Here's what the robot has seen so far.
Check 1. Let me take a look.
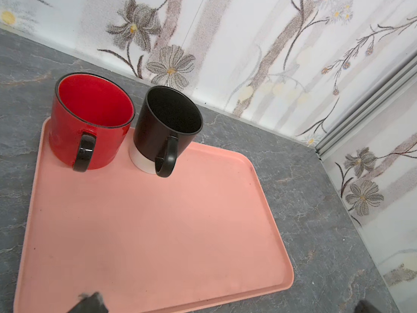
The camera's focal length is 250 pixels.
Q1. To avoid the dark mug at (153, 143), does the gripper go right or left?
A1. right

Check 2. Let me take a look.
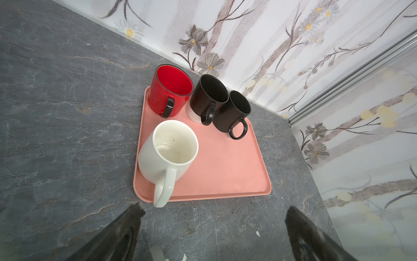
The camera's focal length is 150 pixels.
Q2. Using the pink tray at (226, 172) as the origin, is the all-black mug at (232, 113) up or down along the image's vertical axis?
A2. up

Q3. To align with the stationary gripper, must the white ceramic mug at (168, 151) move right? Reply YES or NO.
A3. YES

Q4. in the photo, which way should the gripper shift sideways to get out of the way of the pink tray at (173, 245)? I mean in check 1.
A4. right

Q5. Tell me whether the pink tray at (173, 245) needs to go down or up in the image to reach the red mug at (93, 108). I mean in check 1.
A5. up

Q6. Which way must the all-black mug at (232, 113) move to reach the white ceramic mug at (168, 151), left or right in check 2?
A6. left

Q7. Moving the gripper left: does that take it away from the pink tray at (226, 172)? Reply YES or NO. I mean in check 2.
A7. YES

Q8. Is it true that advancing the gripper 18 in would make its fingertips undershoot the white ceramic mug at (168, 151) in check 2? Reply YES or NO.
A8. NO

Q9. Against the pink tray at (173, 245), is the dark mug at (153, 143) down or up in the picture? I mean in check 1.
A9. up

